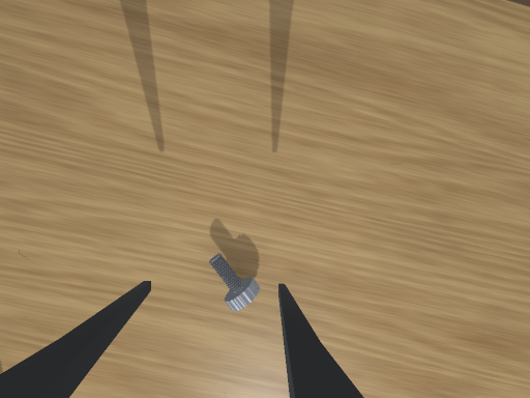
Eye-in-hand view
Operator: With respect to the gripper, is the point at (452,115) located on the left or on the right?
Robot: Confirmed: right.
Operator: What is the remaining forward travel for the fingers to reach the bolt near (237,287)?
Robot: About 0.034 m, forward only.
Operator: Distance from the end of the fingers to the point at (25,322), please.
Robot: 0.160 m in a straight line.
